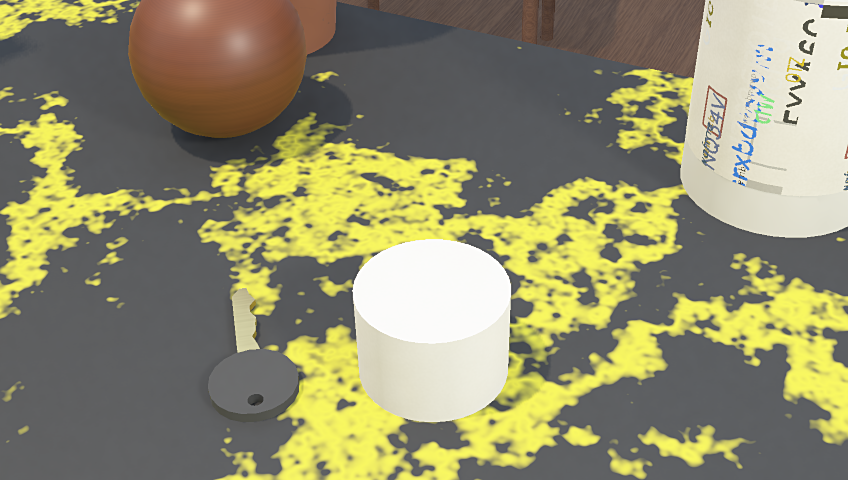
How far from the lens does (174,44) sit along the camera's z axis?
333 millimetres

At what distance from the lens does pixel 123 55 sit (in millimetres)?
417

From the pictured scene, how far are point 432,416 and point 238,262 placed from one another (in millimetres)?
84

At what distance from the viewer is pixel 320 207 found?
34.0 centimetres

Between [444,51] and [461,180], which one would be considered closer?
[461,180]

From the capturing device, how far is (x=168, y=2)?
1.103ft

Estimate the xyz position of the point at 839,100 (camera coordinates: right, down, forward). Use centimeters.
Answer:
(11.0, -3.7, 29.5)

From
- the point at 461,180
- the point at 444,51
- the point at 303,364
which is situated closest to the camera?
the point at 303,364

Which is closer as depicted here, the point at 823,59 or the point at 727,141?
the point at 823,59

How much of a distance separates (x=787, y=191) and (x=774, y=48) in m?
0.045

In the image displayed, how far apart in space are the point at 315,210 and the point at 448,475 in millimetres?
110

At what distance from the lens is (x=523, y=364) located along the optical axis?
28.5 cm

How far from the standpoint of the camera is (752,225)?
0.324 metres

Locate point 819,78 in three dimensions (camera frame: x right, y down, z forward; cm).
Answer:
(10.4, -4.2, 29.1)

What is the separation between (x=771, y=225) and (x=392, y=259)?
0.118m

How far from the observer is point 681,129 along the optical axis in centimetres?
37.0

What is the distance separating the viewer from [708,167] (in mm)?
326
